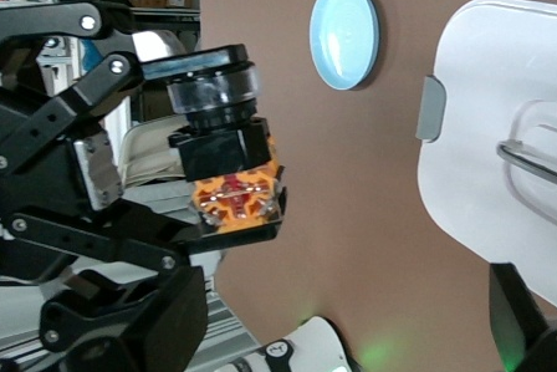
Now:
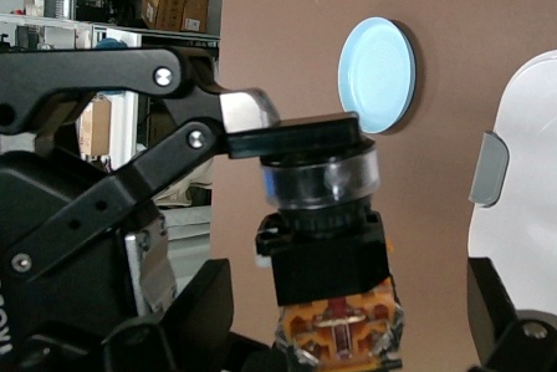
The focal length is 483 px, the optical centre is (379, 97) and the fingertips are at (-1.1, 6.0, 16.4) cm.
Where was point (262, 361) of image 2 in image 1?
[188, 232]
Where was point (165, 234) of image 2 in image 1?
[108, 145]
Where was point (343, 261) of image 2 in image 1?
[230, 147]
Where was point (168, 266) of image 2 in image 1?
[113, 170]
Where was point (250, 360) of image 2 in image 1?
[180, 232]
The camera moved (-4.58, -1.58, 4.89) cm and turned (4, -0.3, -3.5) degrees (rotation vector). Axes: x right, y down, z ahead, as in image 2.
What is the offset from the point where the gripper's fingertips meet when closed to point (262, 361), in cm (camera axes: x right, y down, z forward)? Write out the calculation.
In image 1: (188, 232)
Lens distortion: small
Without the rotation = (188, 232) rotated by (-4, 0.3, 3.5) degrees = (178, 257)
Disparity in y = 257 − 361 = -104 px
Pixels from centre = 257 − 97 = 160 px
Depth = (focal length × move down − pixels from centre × move ahead) ÷ disparity = (483 × (-1.58) − 160 × 4.89) ÷ (-104) = (-763.14 − 782.4) ÷ (-104) = -1545.54 ÷ (-104) = 14.9 cm
Right of the camera = (x − centre x) × depth ÷ focal length = (262 − 379) × 14.9 ÷ 483 = -3.6 cm
Down from the camera = (y − centre y) × depth ÷ focal length = (361 − 97) × 14.9 ÷ 483 = 8.1 cm
Offset = (right, down, depth) − fingertips = (-3.6, 8.1, 14.9) − (-1.1, 6.0, 16.4) = (-2.5, 2.1, -1.5) cm
Between the fingers? no
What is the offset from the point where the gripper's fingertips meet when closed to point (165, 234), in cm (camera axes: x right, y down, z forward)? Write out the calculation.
In image 1: (108, 145)
Lens distortion: small
Without the rotation = (108, 145) rotated by (-4, 0.3, 3.5) degrees = (106, 162)
Disparity in y = 162 − 234 = -72 px
Pixels from centre = 162 − 97 = 65 px
Depth = (focal length × move down − pixels from centre × move ahead) ÷ disparity = (483 × (-1.58) − 65 × 4.89) ÷ (-72) = (-763.14 − 317.85) ÷ (-72) = -1080.99 ÷ (-72) = 15.0 cm
Right of the camera = (x − centre x) × depth ÷ focal length = (165 − 379) × 15.0 ÷ 483 = -6.6 cm
Down from the camera = (y − centre y) × depth ÷ focal length = (234 − 97) × 15.0 ÷ 483 = 4.3 cm
Offset = (right, down, depth) − fingertips = (-6.6, 4.3, 15.0) − (-1.1, 6.0, 16.4) = (-5.5, -1.7, -1.4) cm
Between the fingers? no
